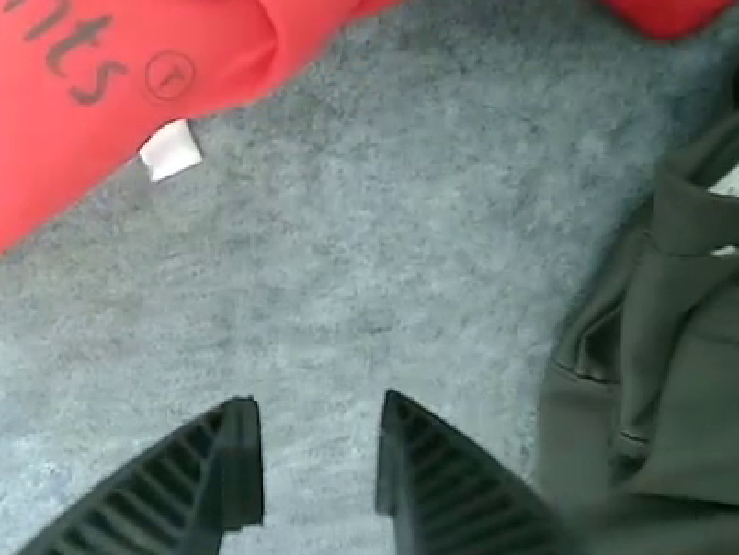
Can you tell how far the surface at (278, 309) is from the camera? Reply in plain English.
Answer: Measured from the camera, the surface at (278, 309) is 235 mm away.
Is the surface at (83, 533) further back in the scene than the surface at (284, 351)?
Answer: no
The surface at (410, 344) is how far from the camera? Reply in plain English.
Answer: The camera's distance to the surface at (410, 344) comes out to 239 mm.
How far away from the viewer does the surface at (45, 344) sit? Reply in plain English.
Answer: By my estimate, the surface at (45, 344) is 234 mm from the camera.
distance camera the surface at (513, 43)
Reply in plain English.
Answer: The camera depth at the surface at (513, 43) is 223 mm.
Could you estimate how far the surface at (370, 133) is from the camera? Reply in plain English.
Answer: Seen from the camera, the surface at (370, 133) lies at a depth of 226 mm.
